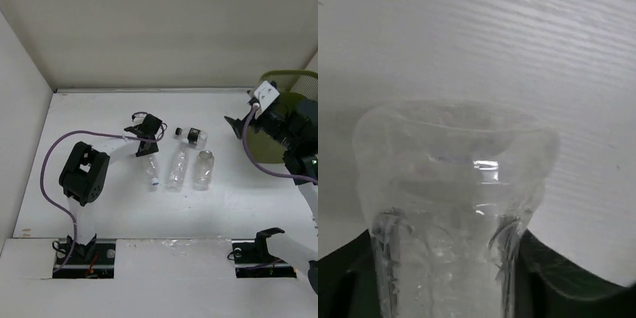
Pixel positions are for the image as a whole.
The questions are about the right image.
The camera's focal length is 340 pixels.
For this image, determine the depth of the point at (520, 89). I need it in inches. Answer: 6.1 inches
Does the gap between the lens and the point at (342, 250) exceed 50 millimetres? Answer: yes
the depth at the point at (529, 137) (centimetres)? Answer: 16.1 centimetres
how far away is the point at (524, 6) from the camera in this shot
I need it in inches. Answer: 5.8 inches
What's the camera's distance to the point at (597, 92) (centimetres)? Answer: 16.1 centimetres
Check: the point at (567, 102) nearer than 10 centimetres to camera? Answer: no
